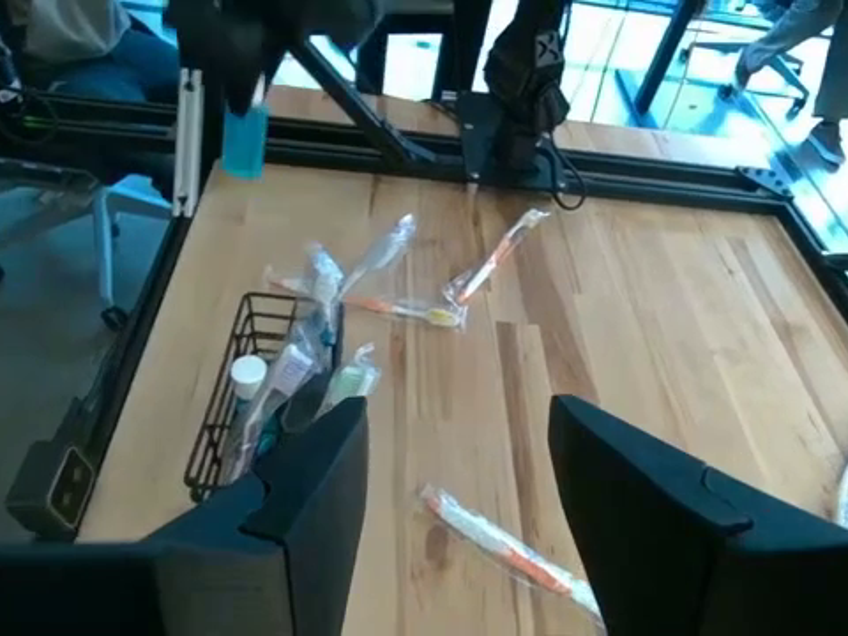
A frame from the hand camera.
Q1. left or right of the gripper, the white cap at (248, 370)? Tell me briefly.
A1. Left, that's it.

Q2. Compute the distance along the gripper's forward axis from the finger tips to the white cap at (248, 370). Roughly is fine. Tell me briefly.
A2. 240 mm forward.

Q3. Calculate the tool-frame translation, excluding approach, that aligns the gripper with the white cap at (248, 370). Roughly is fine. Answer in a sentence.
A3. Go 120 mm left and 107 mm down.

